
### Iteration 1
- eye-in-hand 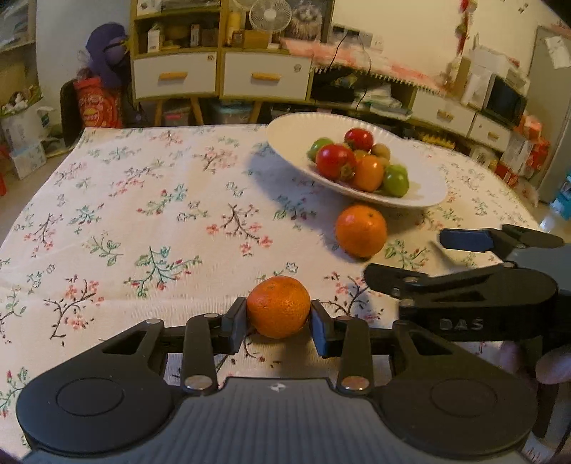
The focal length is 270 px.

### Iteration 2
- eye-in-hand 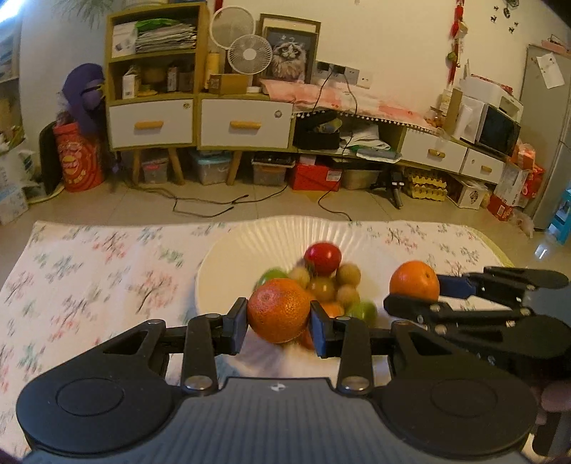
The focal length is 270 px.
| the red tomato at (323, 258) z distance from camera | 261 mm. |
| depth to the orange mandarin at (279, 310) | 132 mm. |
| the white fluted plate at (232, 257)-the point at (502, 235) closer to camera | The white fluted plate at (232, 257). |
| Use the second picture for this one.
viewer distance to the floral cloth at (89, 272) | 253 mm. |
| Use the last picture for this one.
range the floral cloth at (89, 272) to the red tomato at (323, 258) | 265 mm. |
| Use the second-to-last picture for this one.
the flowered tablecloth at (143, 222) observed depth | 211 mm. |
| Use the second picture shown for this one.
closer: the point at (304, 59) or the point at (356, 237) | The point at (356, 237). |
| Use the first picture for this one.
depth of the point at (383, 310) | 177 mm. |
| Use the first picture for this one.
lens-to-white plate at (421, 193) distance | 251 mm. |
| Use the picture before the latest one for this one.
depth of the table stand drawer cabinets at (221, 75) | 925 mm. |
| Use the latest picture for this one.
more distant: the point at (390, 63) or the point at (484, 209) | The point at (484, 209). |
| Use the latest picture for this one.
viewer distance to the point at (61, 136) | 832 mm. |
